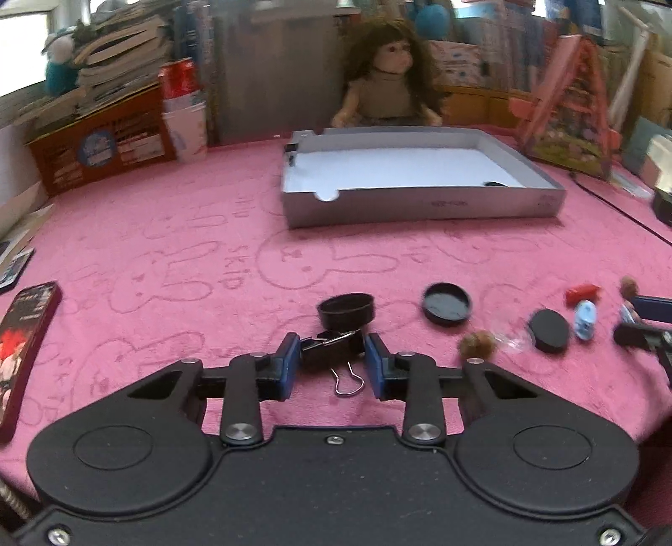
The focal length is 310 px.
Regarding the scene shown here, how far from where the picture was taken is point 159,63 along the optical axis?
40.2cm

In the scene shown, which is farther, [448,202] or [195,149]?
[195,149]

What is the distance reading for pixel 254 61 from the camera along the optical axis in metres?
0.47

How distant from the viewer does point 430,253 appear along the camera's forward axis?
0.24m

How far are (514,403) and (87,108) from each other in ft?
2.31

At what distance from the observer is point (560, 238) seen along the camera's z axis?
0.26 meters

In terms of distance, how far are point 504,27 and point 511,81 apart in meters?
0.13

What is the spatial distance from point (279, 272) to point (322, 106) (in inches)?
16.55

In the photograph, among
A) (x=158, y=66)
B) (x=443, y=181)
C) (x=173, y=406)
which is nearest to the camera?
(x=173, y=406)

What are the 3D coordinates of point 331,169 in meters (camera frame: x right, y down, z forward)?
(-0.004, -0.121, 0.387)

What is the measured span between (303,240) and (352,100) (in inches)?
13.24

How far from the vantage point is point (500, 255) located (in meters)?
0.24

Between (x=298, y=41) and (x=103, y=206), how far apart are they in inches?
17.23

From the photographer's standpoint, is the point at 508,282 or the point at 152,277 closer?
the point at 508,282

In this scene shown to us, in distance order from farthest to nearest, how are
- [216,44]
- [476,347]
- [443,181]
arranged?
1. [216,44]
2. [443,181]
3. [476,347]

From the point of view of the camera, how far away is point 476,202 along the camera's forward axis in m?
0.27

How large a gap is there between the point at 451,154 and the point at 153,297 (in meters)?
0.43

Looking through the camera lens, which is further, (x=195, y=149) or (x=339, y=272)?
(x=195, y=149)

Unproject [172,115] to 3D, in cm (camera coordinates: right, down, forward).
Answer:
(-26.5, -24.3, 42.1)

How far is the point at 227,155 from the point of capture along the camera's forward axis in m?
0.48

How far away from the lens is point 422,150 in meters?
0.44

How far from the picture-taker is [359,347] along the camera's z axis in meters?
0.16

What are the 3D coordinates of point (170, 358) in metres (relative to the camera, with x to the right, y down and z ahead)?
(-0.103, 0.059, 0.172)
